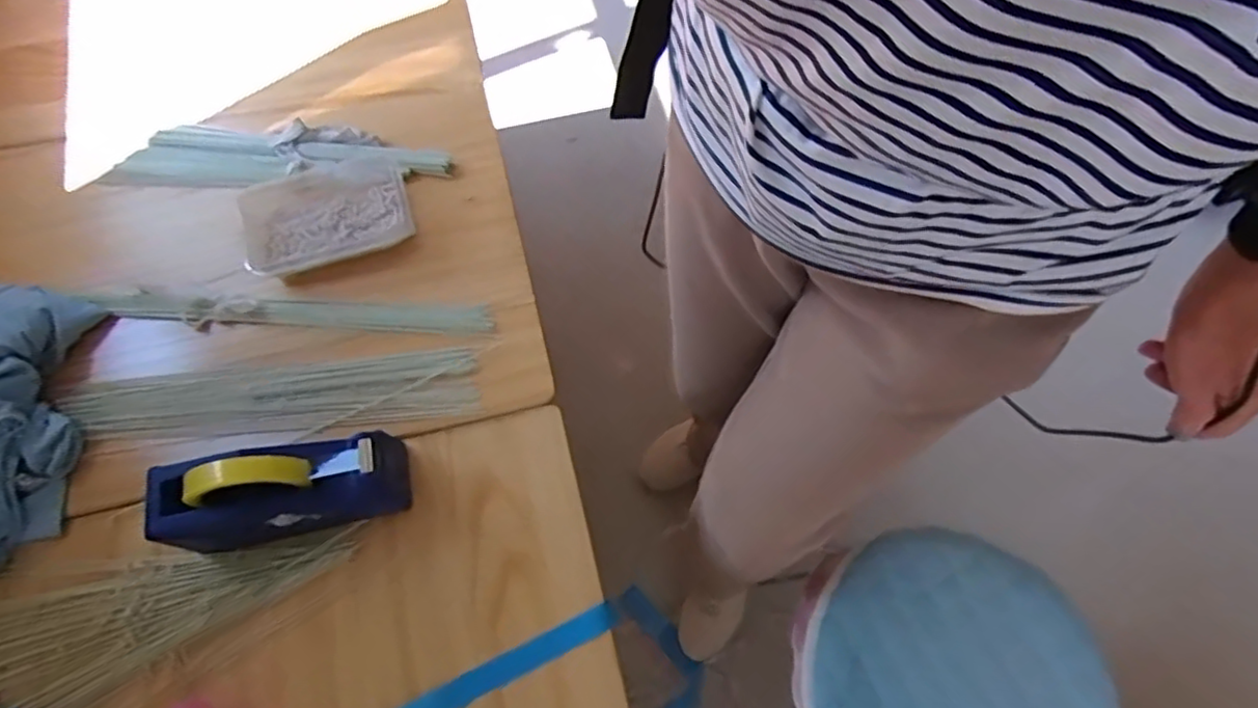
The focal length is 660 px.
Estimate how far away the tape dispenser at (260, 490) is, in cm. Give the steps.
Endpoints: (145, 519), (411, 469)
Actual span ≈ 24.8 cm
Span in the image = √((411 - 145)² + (519 - 469)²) = 271 px
Distance from the camera = focal length × actual span / span in the image = 660 × 24.8 / 271 = 60.4 cm
